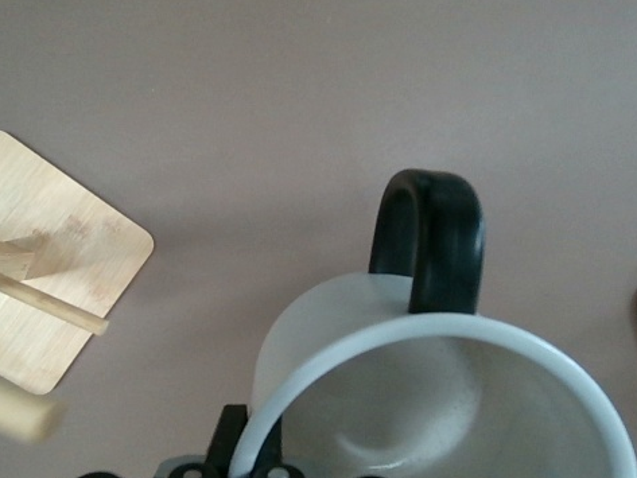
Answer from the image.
Would you say the spot at (x=313, y=306) is behind the spot at (x=571, y=69), depth-wise, from the camera's view?
A. Yes
B. No
B
how far between the spot at (x=233, y=113) and the spot at (x=89, y=209)
A. 8.0 cm
B. 15.0 cm
B
Find the distance between the spot at (x=516, y=166) and the camera.
A. 96.8 cm
B. 55.6 cm
B
Depth estimate for the spot at (x=237, y=23), please.
A. 30.6 cm
B. 46.8 cm
B
